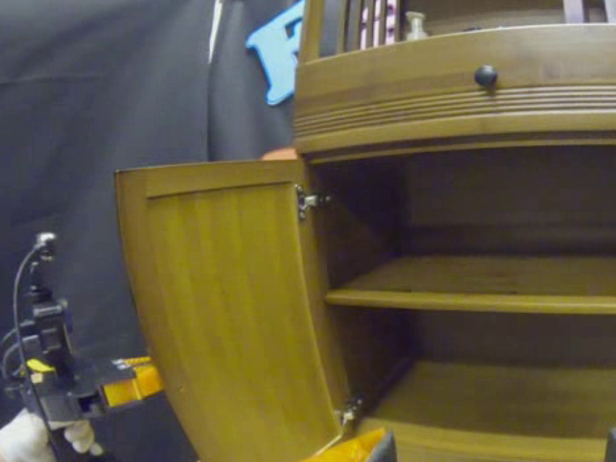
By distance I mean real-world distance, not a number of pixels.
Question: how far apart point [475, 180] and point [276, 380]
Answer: Just about 57.8 centimeters.

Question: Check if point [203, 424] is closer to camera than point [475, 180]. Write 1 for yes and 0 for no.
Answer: 1

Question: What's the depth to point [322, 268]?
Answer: Somewhere near 63.9 centimeters.

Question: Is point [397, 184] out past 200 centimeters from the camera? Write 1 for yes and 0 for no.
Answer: 0

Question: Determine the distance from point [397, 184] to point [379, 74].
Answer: Best guess: 39.7 centimeters.

